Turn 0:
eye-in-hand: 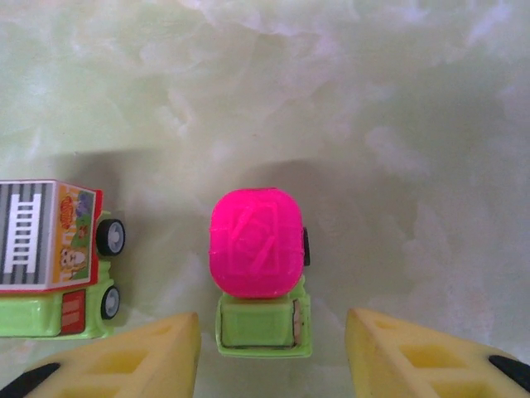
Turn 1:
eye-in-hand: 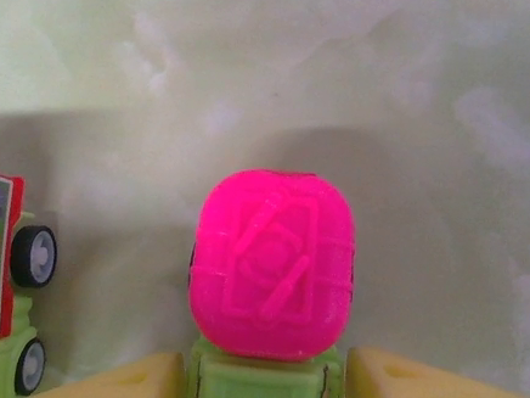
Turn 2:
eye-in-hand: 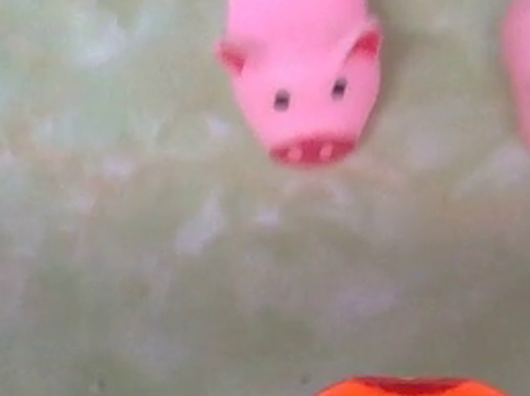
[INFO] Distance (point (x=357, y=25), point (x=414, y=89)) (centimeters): 2.5
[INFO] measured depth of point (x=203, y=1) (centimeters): 19.9
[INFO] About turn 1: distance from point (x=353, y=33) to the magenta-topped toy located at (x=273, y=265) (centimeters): 6.4
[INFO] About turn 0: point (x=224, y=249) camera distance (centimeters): 8.5
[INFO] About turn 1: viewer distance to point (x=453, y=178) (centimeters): 10.6
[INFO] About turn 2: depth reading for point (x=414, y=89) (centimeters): 18.0
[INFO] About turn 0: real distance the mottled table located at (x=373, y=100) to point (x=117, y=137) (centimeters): 9.9
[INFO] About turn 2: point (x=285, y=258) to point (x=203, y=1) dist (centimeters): 6.8
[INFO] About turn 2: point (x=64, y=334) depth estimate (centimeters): 17.3
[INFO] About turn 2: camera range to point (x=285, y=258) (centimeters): 17.0
